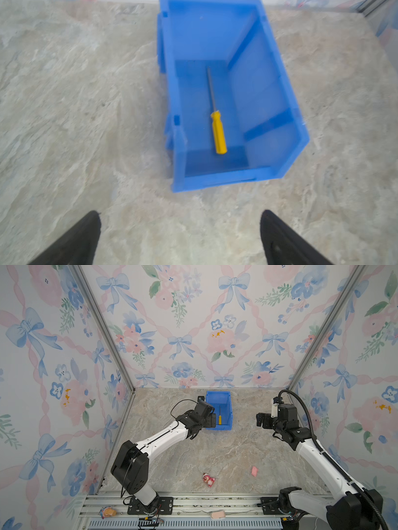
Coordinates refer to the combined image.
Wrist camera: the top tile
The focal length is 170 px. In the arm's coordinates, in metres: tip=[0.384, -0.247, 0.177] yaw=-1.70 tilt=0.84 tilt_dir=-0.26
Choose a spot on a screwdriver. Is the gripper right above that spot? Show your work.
Screwdriver: at (217, 129)
Where the gripper would land: (163, 202)
Gap right in the image ≈ 0.086 m
Gap up in the image ≈ 0.105 m
Image right, in the arm's axes = (cos(yaw), sin(yaw)) = (cos(-1.70), sin(-1.70)) = (-0.129, -0.992)
Image up, in the arm's axes = (-sin(yaw), cos(yaw)) = (0.992, -0.129)
Move = gap right × image right + gap up × image up = 0.086 × (-0.129, -0.992) + 0.105 × (0.992, -0.129) = (0.093, -0.099) m
Target = tip + move = (0.384, -0.247) + (0.093, -0.099) = (0.477, -0.346) m
Distance to move = √(0.093² + (-0.099)²) = 0.136 m
Lined up (within 0.02 m)? 0.136 ≥ 0.02, so no
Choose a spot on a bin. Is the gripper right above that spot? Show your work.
Bin: at (267, 80)
Where the gripper would land: (163, 202)
Gap right in the image ≈ 0.132 m
Gap up in the image ≈ 0.145 m
Image right, in the arm's axes = (cos(yaw), sin(yaw)) = (cos(-1.70), sin(-1.70)) = (-0.129, -0.992)
Image up, in the arm's axes = (-sin(yaw), cos(yaw)) = (0.992, -0.129)
Move = gap right × image right + gap up × image up = 0.132 × (-0.129, -0.992) + 0.145 × (0.992, -0.129) = (0.127, -0.150) m
Target = tip + move = (0.384, -0.247) + (0.127, -0.150) = (0.511, -0.397) m
Distance to move = √(0.127² + (-0.150)²) = 0.197 m
Lined up (within 0.02 m)? 0.197 ≥ 0.02, so no
